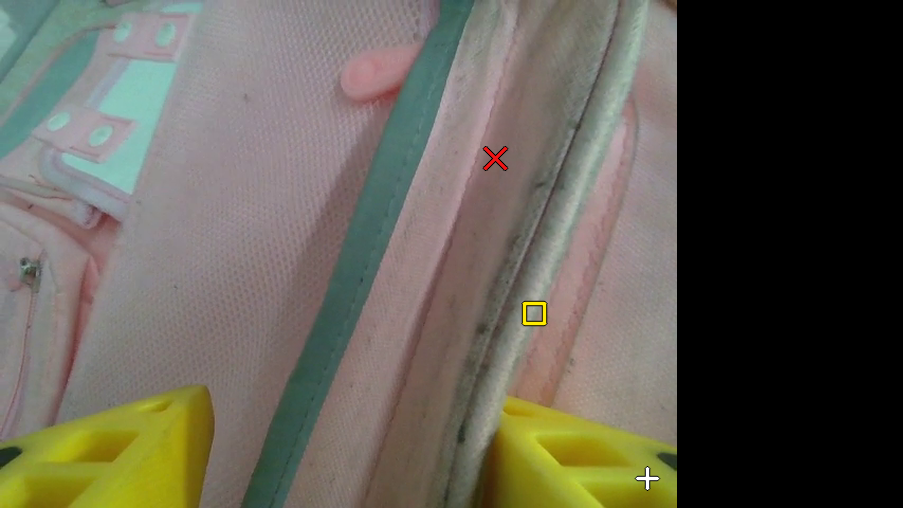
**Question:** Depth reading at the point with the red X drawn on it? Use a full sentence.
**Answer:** Seen from the camera, the point with the red X drawn on it lies at a depth of 9.7 centimetres.

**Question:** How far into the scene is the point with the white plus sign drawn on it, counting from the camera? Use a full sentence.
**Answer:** By my estimate, the point with the white plus sign drawn on it is 5.9 centimetres from the camera.

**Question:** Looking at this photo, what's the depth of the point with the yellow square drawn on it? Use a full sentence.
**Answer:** From the viewpoint of this photo, the point with the yellow square drawn on it is 8.1 centimetres away.

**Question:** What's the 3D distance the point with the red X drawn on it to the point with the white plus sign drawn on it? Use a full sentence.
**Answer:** Straight-line distance, the point with the red X drawn on it to the point with the white plus sign drawn on it: 6.7 centimetres.

